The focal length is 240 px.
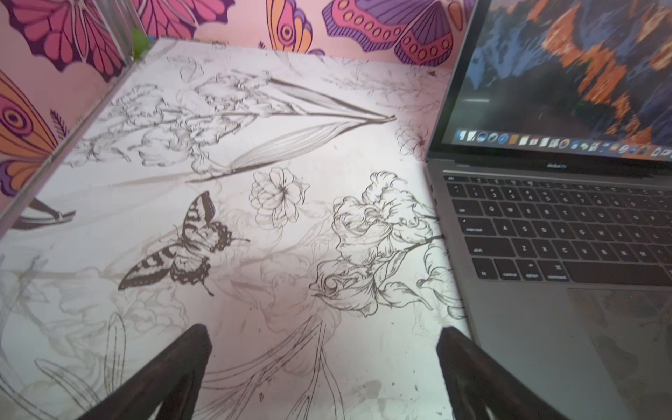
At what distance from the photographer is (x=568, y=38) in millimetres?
197

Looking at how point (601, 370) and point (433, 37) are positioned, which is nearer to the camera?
point (601, 370)

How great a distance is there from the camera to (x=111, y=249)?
18.1 centimetres

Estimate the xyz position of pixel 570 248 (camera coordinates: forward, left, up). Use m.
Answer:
(0.208, -0.217, -0.035)

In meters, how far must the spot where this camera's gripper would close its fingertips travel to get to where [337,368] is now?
0.078

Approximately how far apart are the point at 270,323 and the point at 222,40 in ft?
1.344

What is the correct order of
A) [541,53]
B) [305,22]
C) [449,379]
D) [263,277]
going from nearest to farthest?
[449,379] < [263,277] < [541,53] < [305,22]

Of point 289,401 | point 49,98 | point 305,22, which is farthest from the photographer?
point 305,22

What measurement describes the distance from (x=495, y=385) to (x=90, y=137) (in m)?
0.352

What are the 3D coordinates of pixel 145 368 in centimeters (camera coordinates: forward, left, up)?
(6.8, 5.2, -4.4)

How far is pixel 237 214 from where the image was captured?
0.681 ft

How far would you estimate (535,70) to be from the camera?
0.209 metres

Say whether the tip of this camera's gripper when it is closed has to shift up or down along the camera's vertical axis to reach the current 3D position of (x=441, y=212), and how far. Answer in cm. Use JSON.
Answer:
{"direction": "up", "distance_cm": 4.5}

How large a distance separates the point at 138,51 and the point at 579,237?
58.8cm

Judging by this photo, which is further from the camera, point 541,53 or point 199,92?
point 199,92

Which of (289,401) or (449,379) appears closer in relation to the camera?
(449,379)

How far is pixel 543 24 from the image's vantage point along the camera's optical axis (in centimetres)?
19.1

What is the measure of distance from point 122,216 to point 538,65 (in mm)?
378

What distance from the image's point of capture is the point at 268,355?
0.508 ft

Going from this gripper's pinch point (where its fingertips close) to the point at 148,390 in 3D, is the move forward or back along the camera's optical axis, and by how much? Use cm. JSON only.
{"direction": "back", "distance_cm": 3.4}

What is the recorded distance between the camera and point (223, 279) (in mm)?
178

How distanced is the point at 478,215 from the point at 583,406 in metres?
0.132

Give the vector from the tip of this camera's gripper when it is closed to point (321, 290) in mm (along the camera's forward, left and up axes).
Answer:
(85, 3, -10)

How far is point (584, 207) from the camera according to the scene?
23.5cm

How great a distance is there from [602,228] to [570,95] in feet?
0.398

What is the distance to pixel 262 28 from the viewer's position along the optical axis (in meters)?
0.365

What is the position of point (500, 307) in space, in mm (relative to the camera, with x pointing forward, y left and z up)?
(176, -131, -71)
